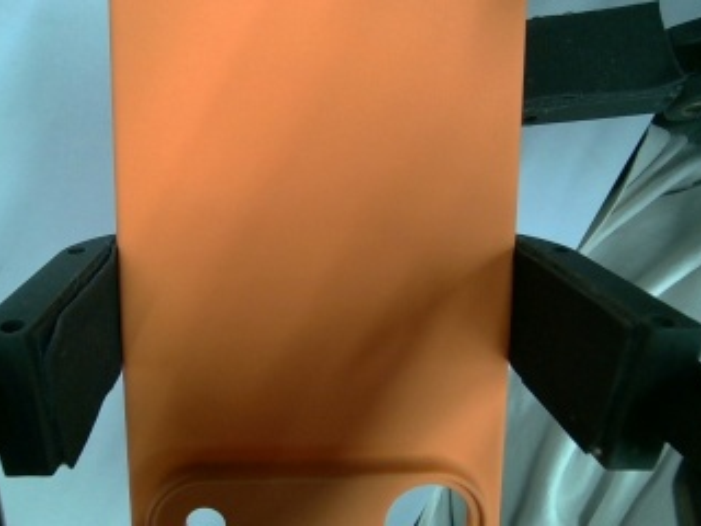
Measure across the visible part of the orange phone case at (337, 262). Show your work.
True size ~ 6.7 cm
Endpoints: (121, 262), (509, 262)
Apparent size = 509 - 121 = 388 px
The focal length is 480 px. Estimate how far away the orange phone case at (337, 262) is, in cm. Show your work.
Distance = focal length * true size / apparent size = 480 * 6.7 / 388 = 8.3 cm
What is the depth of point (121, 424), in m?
0.172
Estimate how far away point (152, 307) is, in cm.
8.2
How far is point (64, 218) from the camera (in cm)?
15.5
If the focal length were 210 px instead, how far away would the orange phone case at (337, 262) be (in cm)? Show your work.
Distance = focal length * true size / apparent size = 210 * 6.7 / 388 = 3.6 cm
